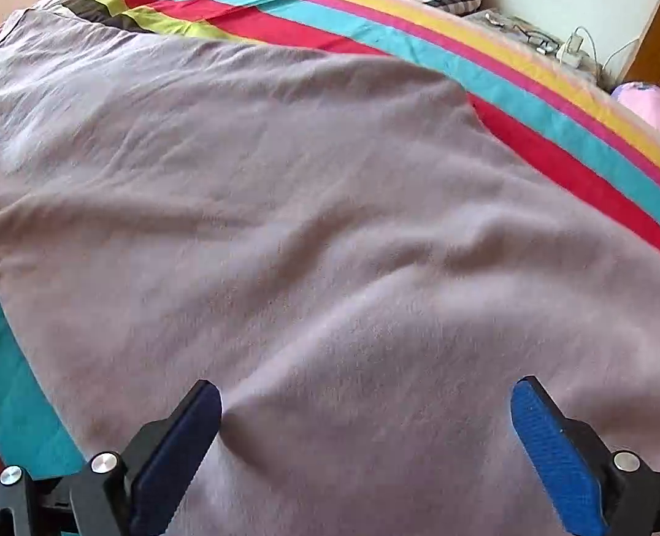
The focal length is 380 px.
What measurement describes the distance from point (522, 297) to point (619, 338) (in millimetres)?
56

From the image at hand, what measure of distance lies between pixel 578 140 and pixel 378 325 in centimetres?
25.3

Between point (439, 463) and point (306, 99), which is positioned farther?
point (306, 99)

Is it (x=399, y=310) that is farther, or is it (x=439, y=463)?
(x=399, y=310)

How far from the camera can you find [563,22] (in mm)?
1002

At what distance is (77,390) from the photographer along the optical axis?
0.397 feet

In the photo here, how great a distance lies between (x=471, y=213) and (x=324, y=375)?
0.11 m

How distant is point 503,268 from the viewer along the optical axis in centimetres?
15.8

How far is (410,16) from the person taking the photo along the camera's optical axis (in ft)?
1.19

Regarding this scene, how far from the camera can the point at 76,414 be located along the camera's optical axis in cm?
11.6

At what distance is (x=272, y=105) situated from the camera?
0.22 meters

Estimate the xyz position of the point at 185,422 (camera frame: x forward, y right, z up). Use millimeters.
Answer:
(89, -39, -40)

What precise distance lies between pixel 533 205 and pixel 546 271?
0.140 ft

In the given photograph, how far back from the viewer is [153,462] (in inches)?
2.80

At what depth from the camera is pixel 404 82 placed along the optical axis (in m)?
0.23

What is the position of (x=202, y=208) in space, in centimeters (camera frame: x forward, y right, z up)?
(17.3, -6.1, 2.9)

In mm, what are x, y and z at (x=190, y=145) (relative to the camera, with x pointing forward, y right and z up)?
(197, -80, 69)

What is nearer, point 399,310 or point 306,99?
point 399,310

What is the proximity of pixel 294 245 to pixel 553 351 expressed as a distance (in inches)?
4.68

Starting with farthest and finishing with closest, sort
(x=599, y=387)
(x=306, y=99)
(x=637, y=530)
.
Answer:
(x=306, y=99) > (x=599, y=387) > (x=637, y=530)

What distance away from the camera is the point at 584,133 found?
0.857 ft

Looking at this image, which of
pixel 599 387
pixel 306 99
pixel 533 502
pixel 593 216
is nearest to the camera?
pixel 533 502

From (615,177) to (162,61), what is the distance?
14.85 inches
